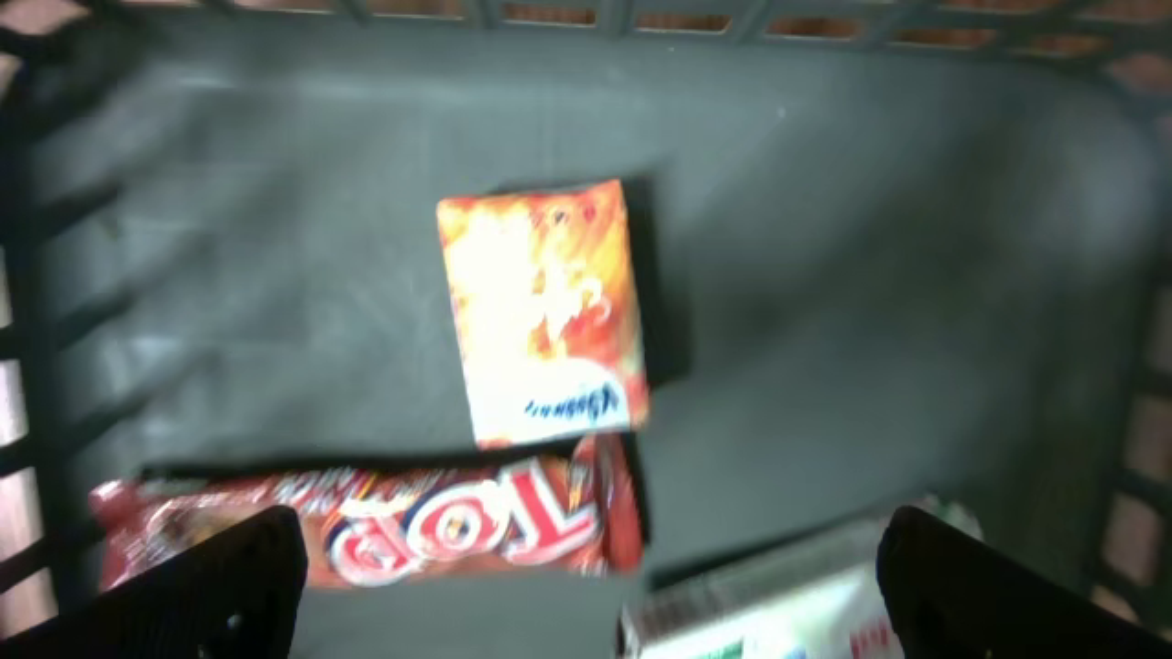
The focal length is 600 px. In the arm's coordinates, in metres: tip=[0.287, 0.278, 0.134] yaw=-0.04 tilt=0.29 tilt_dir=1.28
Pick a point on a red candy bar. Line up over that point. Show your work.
Red candy bar: at (542, 511)
Where the gripper would land: (567, 396)
Error right in the image ≈ -0.007 m
Error up in the image ≈ -0.039 m
Image right, in the arm's axes = (cos(yaw), sin(yaw)) = (cos(-0.04), sin(-0.04)) = (0.999, -0.040)
Image up, in the arm's axes = (-sin(yaw), cos(yaw)) = (0.040, 0.999)
Move = error right · image right + error up · image up = -0.007 · (0.999, -0.040) + (-0.039) · (0.040, 0.999) = (-0.009, -0.039) m
Goal = tip + move = (0.287, 0.278) + (-0.009, -0.039) = (0.278, 0.239) m
Distance to move = √((-0.009)² + (-0.039)²) = 0.040 m
Lined up to begin with (within 0.02 m)? 0.040 ≥ 0.02, so no
